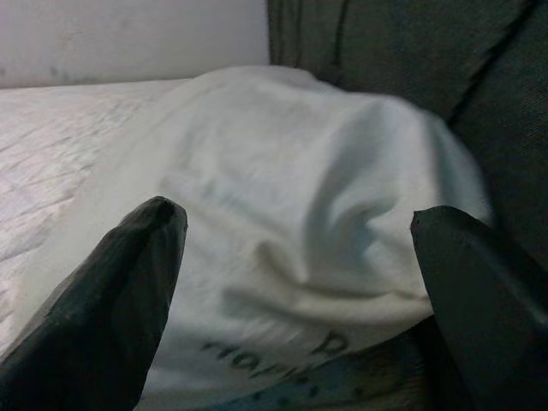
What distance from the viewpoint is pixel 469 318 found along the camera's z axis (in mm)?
76

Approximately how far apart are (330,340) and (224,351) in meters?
0.056

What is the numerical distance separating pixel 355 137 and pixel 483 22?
86mm

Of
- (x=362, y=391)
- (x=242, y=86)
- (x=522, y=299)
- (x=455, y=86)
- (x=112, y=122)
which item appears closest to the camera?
(x=522, y=299)

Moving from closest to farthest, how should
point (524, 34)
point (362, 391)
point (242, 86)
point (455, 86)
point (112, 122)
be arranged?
point (524, 34)
point (455, 86)
point (362, 391)
point (242, 86)
point (112, 122)

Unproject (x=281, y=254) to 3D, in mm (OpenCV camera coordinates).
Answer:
(3, 26, 170)

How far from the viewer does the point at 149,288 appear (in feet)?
0.240

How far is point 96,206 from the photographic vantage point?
0.240m

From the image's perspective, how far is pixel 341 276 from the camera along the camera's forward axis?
0.168 metres

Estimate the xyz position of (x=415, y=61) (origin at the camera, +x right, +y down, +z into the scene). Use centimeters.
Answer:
(10.0, -10.1, 24.8)

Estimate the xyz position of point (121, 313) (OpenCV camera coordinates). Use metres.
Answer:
(-0.028, 0.020, 0.062)

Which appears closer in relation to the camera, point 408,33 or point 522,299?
point 522,299

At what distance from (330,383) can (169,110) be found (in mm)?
268

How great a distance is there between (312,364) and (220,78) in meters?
0.302

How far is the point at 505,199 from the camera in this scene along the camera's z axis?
6.95 inches

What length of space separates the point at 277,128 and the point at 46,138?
2.550 feet

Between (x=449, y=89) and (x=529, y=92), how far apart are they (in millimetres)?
59

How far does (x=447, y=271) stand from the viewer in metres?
0.086

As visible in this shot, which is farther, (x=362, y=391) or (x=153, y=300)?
(x=362, y=391)

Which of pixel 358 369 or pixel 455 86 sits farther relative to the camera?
pixel 358 369

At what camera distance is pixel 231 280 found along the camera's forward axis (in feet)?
0.570

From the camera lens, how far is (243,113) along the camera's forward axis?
0.257m

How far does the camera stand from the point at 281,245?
171mm
